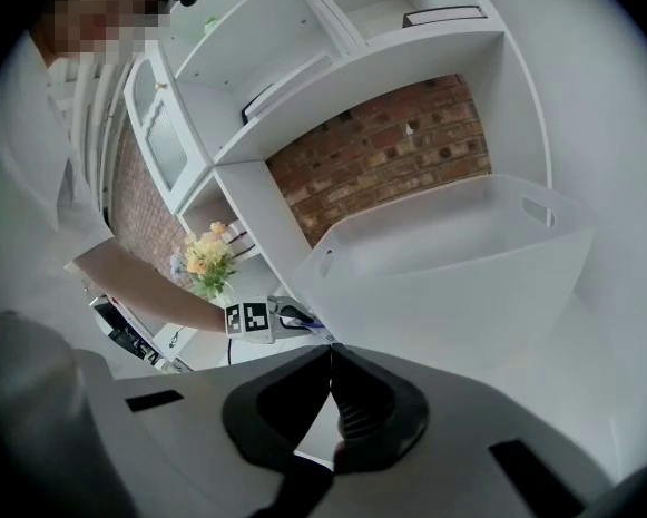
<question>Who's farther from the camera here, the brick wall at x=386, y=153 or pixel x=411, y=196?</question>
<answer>the brick wall at x=386, y=153</answer>
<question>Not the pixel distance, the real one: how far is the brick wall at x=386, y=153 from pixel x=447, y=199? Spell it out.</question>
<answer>thirty-one centimetres</answer>
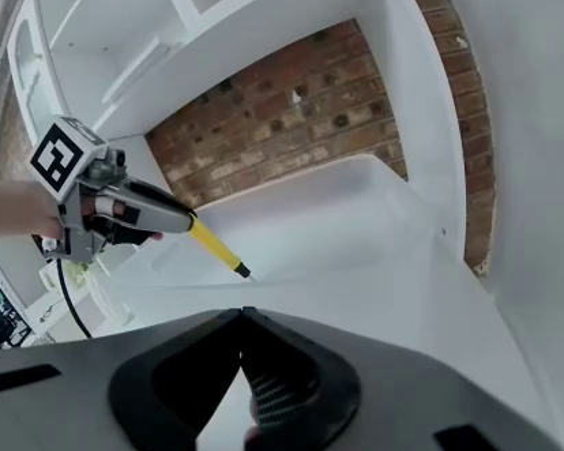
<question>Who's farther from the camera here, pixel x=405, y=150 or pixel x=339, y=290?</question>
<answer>pixel x=405, y=150</answer>
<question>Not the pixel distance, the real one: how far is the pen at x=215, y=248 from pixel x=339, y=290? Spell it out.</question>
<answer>sixteen centimetres</answer>
